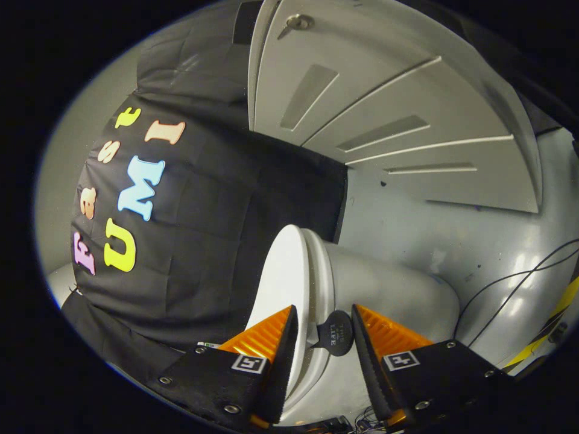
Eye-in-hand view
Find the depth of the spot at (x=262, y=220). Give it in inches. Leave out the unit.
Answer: 43.6
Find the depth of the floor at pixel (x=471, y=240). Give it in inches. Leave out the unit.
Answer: 14.6
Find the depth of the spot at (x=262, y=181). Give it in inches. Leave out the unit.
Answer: 43.9
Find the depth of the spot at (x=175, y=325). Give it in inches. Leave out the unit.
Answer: 34.5
